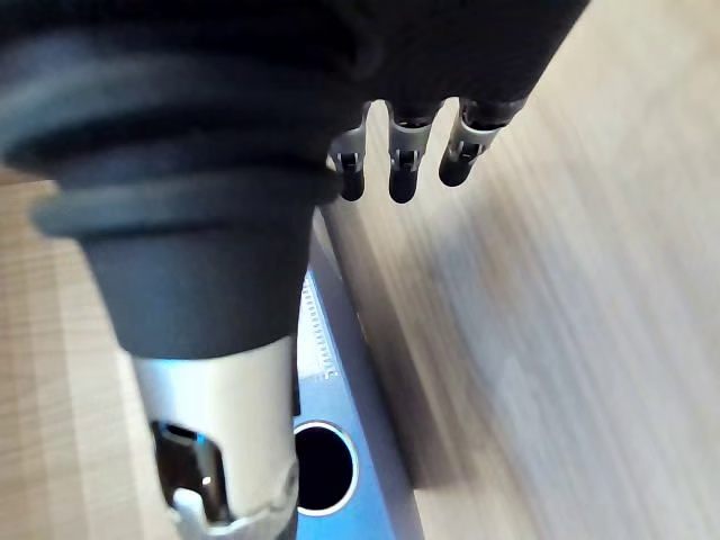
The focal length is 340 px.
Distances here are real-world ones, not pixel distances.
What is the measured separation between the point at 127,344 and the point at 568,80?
0.166 meters

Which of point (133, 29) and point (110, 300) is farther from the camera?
point (110, 300)

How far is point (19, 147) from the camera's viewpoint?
45 mm

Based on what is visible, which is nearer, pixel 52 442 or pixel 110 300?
pixel 110 300

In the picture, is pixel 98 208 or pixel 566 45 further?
pixel 566 45

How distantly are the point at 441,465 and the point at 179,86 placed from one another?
0.285 meters

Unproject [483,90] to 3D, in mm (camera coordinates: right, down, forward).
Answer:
(28, -41, 71)

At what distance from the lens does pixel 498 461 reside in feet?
0.680

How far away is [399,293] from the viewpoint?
0.262 m

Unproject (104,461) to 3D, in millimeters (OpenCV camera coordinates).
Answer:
(-215, 156, 294)

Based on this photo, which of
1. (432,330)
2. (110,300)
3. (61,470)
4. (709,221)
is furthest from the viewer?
(61,470)

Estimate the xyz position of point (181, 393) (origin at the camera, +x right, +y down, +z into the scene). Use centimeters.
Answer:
(-3.0, 2.0, 6.1)

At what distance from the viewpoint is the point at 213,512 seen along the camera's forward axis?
6.7 centimetres

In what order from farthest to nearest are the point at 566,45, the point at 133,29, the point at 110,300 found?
the point at 566,45 → the point at 110,300 → the point at 133,29

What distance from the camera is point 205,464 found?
6.3cm

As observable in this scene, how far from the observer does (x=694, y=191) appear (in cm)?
10.4

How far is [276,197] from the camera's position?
5.2 cm

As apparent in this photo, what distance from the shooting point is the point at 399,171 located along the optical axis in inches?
5.88

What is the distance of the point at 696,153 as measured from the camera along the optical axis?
0.335 feet

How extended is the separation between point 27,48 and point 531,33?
0.073m

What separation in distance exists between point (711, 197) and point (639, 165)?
0.90 inches

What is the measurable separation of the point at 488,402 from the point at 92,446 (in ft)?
1.085

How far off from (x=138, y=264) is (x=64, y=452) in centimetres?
35.4
